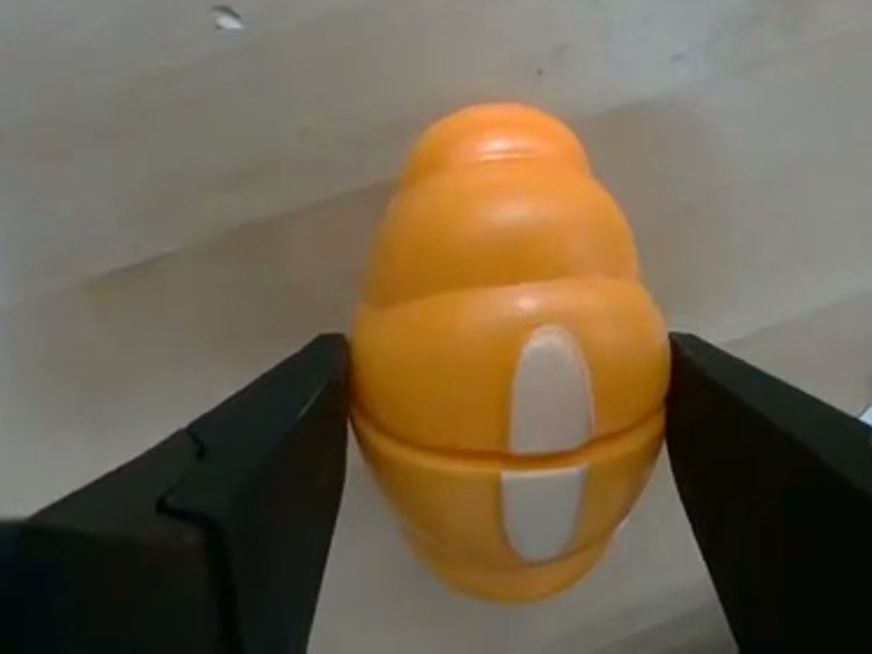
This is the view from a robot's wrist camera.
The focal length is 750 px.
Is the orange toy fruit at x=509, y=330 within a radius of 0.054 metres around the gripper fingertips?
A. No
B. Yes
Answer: B
